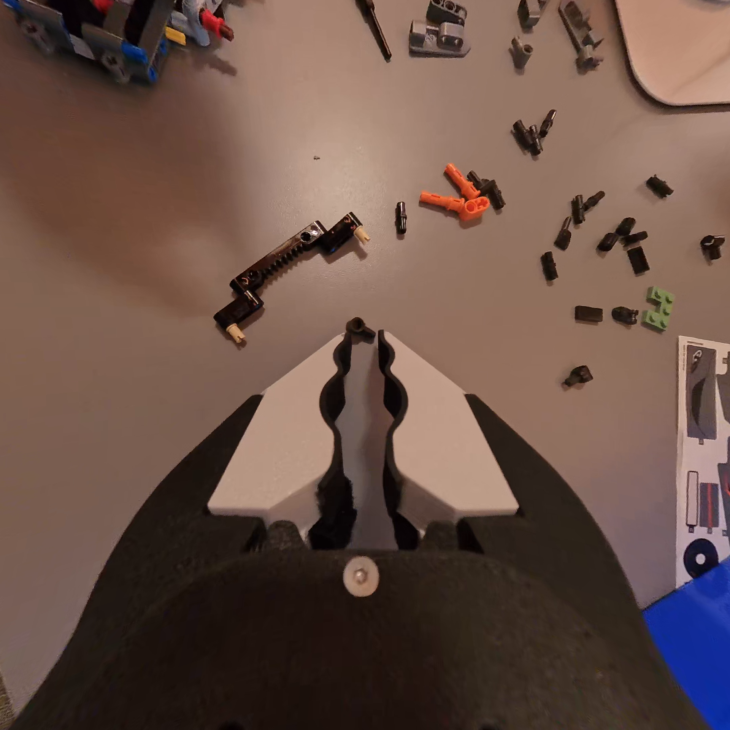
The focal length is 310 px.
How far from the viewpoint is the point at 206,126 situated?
0.157 metres

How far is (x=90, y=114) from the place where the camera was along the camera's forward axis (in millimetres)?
149

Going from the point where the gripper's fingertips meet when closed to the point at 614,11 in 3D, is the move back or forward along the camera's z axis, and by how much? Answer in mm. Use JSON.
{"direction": "forward", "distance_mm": 53}

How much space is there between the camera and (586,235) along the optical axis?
0.187m

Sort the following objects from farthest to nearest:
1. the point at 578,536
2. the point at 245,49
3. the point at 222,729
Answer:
the point at 245,49 → the point at 578,536 → the point at 222,729

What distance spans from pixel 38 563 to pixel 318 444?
15.1 cm

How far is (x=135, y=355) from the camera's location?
0.469ft

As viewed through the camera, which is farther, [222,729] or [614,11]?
[614,11]

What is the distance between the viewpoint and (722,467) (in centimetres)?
18.8

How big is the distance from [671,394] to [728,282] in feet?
0.295

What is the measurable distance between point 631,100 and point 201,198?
10.89 inches

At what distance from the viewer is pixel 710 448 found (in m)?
0.188

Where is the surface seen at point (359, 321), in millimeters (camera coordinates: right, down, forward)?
(-3, -23, 159)

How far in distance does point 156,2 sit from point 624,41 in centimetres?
27.8

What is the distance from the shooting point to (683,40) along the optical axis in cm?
20.7

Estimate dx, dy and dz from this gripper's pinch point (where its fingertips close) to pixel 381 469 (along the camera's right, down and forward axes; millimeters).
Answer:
(8, 68, 4)

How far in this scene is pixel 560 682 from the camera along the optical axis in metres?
0.040

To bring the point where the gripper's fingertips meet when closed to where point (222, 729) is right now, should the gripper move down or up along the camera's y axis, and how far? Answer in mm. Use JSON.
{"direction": "down", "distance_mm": 58}

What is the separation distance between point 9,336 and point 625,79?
0.379 meters

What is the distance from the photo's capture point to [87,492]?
13.5cm

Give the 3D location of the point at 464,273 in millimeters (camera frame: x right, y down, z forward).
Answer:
(56, -51, 173)

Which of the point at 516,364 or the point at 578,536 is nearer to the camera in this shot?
the point at 578,536

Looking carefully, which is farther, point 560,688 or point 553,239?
point 553,239

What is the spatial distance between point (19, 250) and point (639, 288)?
0.331 m

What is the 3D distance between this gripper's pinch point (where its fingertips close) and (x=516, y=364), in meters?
0.089

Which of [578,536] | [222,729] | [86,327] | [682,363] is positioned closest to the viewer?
[222,729]

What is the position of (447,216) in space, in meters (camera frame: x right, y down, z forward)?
(0.047, -0.084, 0.174)
